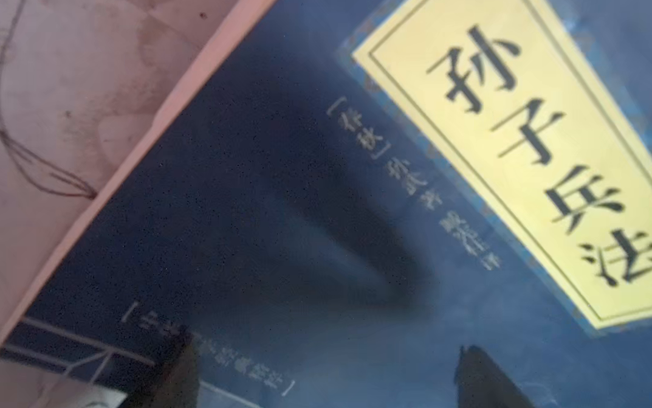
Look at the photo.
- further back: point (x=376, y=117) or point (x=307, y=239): Point (x=307, y=239)
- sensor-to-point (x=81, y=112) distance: 3in
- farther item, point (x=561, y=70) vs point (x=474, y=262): Point (x=474, y=262)
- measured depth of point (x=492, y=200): 4in
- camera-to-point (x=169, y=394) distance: 3in
